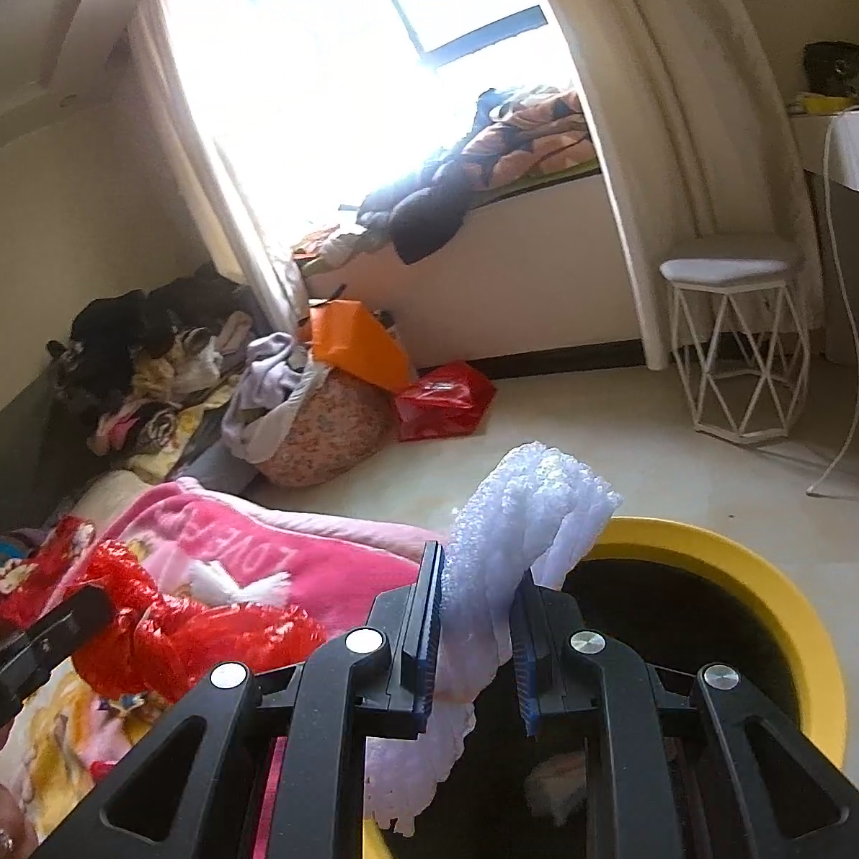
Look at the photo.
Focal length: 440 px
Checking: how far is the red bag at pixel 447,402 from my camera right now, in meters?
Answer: Looks like 1.481 meters.
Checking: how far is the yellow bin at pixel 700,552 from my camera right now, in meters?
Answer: Looks like 0.223 meters.
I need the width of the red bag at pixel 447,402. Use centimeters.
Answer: About 35.3 centimeters.
